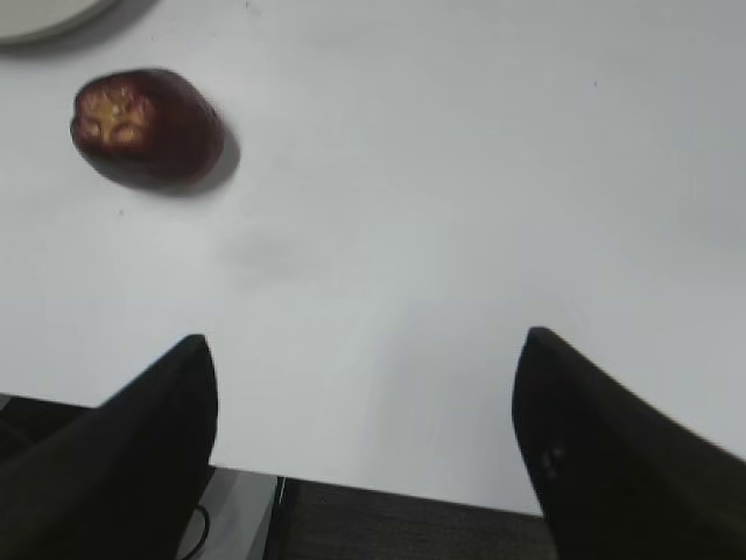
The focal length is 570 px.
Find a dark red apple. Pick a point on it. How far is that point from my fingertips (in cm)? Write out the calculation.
Where the fingertips would meet: pixel (369, 378), depth ~ 12.1 cm
Dark red apple: pixel (146, 127), depth ~ 27.8 cm
Ahead = object depth - fingertip depth = 27.8 - 12.1 = 15.7 cm
Right of the fingertips ~ -11.0 cm
Down from the fingertips ~ -8.9 cm
Distance = sqrt(ahead**2 + right**2 + down**2) = sqrt(15.7**2 + (-11.0)**2 + (-8.9)**2) = 21.1 cm
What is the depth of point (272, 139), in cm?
35.8
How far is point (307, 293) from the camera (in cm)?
35.5
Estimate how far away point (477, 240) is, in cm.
36.3
